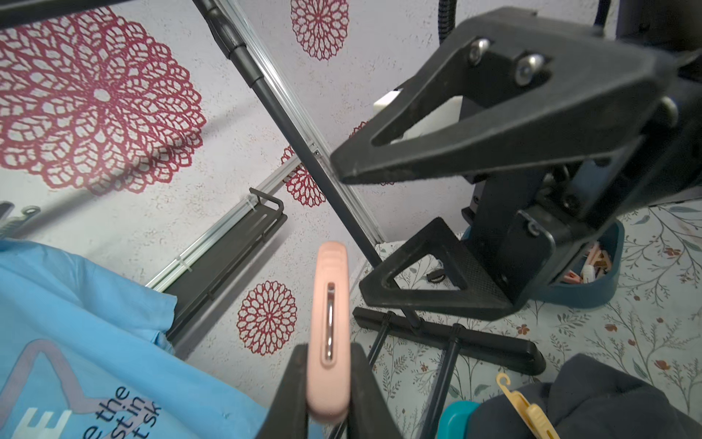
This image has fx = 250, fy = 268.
Depth reading at the spot at (79, 86)?
=> 44.3 centimeters
Determine whether the spot at (596, 326) is located at a distance greater than 15 centimeters from the camera. Return a boolean.
=> True
Checking: how far is the spot at (542, 341) from my camera right now?
=> 39.6 centimeters
Determine whether the spot at (152, 115) or the spot at (347, 77) is closer to the camera.
=> The spot at (152, 115)
